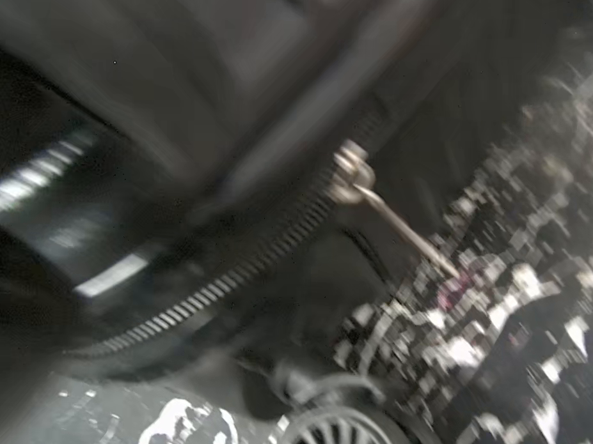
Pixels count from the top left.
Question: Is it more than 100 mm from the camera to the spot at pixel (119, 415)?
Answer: Yep

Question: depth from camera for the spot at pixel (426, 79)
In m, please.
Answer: 0.126 m

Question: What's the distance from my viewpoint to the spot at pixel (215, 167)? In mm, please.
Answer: 94 mm

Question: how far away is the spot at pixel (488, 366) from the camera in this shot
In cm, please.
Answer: 15.6 cm

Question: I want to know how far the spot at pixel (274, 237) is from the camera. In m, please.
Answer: 0.106 m

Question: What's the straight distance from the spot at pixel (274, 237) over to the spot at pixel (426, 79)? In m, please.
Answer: 0.065 m

